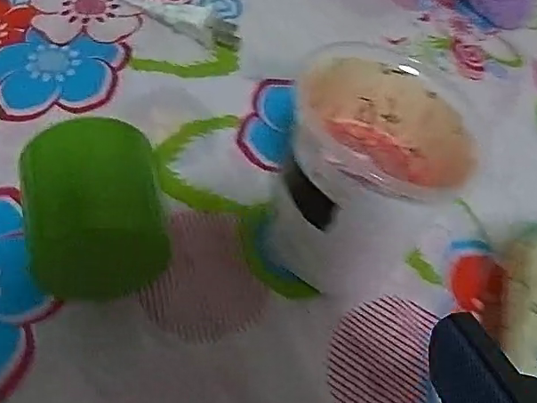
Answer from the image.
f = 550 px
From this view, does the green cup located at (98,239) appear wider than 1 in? Yes.
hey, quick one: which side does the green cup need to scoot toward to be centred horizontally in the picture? Right.
